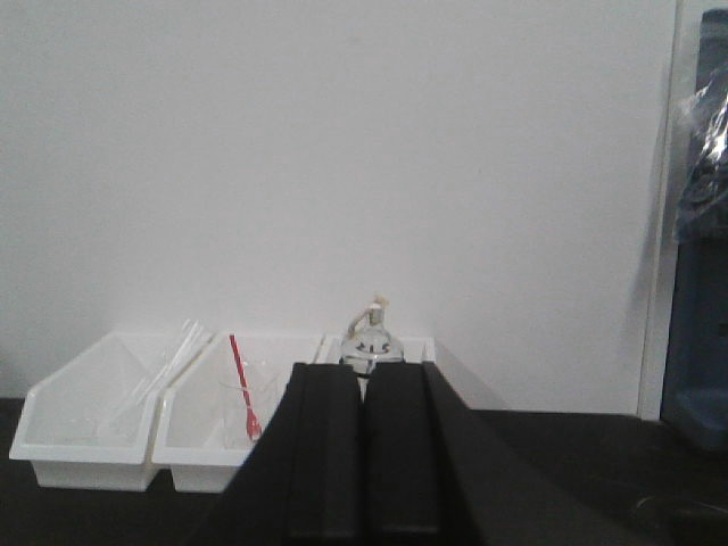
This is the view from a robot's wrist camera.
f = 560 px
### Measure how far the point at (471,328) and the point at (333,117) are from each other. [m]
0.349 meters.

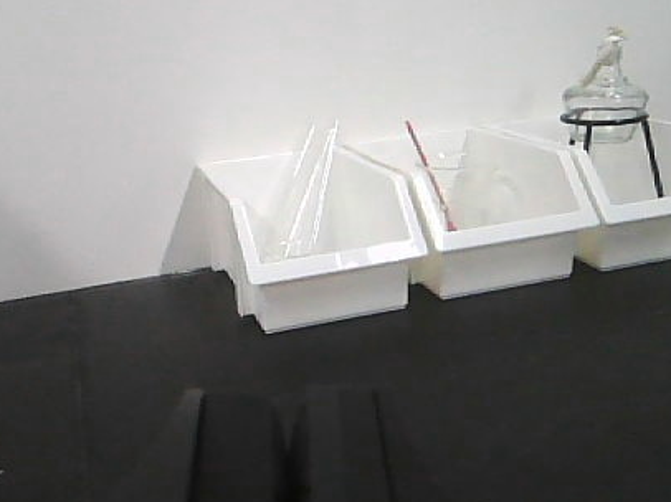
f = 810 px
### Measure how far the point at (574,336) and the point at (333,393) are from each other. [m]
0.559 meters.

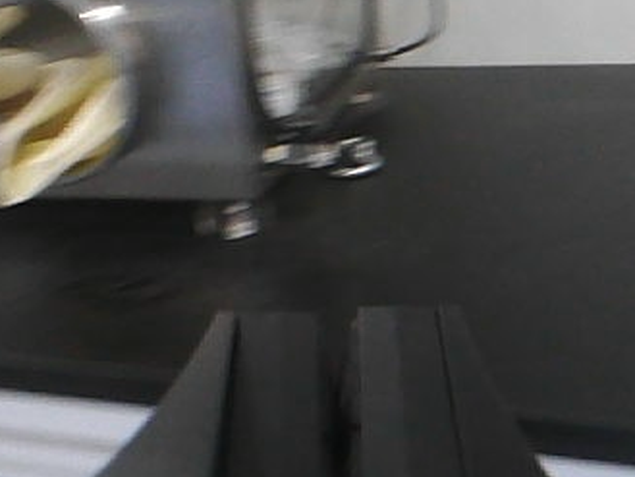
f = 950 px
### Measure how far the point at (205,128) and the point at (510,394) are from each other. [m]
0.292 meters.

